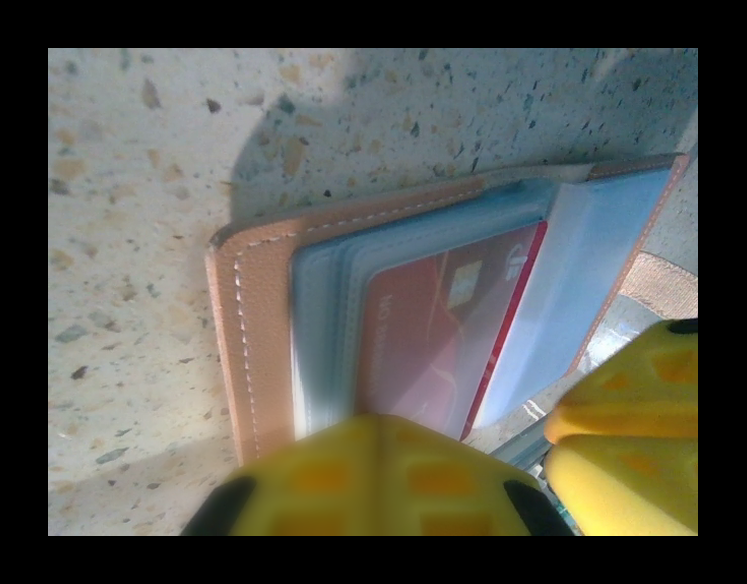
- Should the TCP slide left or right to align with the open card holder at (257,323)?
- Left
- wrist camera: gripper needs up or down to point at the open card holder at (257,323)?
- Up
